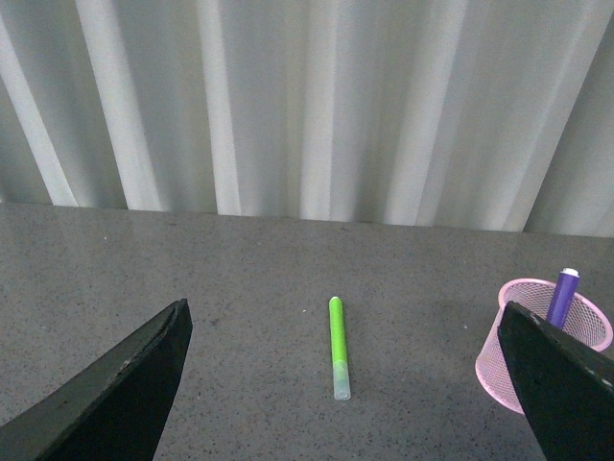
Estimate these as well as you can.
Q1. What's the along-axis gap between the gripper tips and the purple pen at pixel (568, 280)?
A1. 20.3 centimeters

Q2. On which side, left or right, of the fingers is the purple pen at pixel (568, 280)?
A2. right

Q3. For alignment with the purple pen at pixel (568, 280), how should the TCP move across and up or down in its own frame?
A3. right 23.1 centimeters; down 14.1 centimeters

